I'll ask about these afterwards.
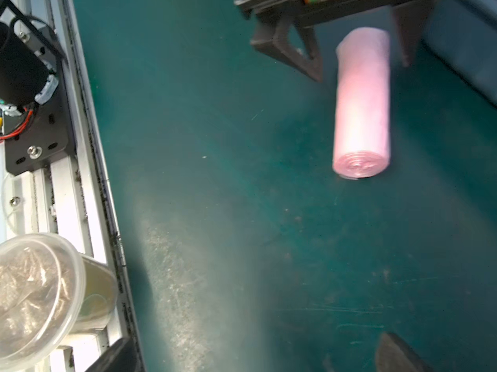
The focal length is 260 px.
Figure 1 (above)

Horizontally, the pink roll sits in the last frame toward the right.
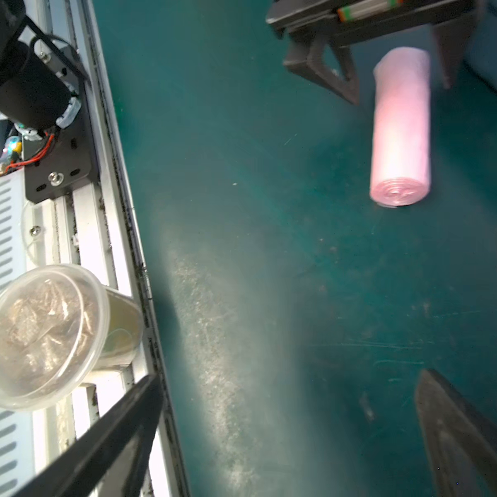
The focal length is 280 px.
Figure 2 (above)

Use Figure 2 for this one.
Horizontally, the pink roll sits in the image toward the right.
